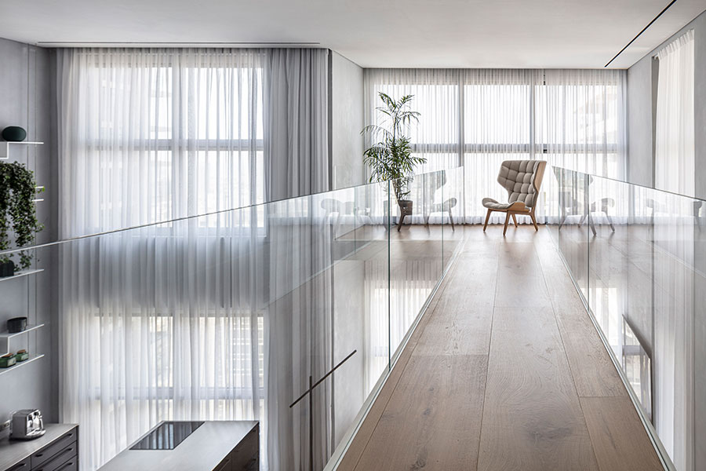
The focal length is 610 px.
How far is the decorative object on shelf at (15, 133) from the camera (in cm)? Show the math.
Endpoints: (0, 133), (26, 134)
True size ≈ 28.2 cm
Size in the image = sqrt((26 - 0)^2 + (134 - 133)^2) = 26 px
Distance = focal length * true size / size in the image = 610 * 28.2 / 26 = 661.6 cm
